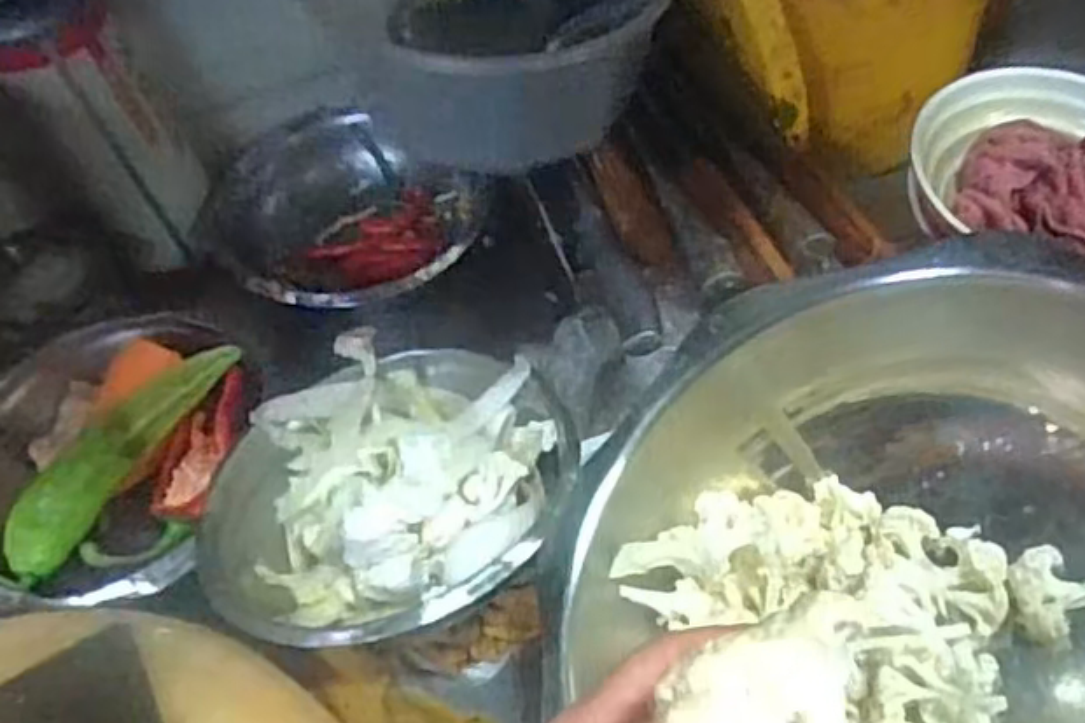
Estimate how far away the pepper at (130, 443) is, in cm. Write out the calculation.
Opposite edges: (223, 344), (17, 582)
Real size ≈ 18.7 cm
Size in pixels = sqrt((223 - 17)^2 + (582 - 344)^2) = 315 px
Focal length ≈ 1050 px
Distance = focal length * real size / size in pixels = 1050 * 18.7 / 315 = 62.3 cm
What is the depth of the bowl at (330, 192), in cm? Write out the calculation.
Opposite edges: (201, 211), (488, 211)
Real size ≈ 20.8 cm
Size in pixels = 488 - 201 = 287 px
Distance = focal length * real size / size in pixels = 1050 * 20.8 / 287 = 76.1 cm
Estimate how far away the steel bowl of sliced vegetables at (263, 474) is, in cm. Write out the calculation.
Opposite edges: (212, 488), (571, 488)
Real size ≈ 19.8 cm
Size in pixels = 571 - 212 = 359 px
Distance = focal length * real size / size in pixels = 1050 * 19.8 / 359 = 57.9 cm
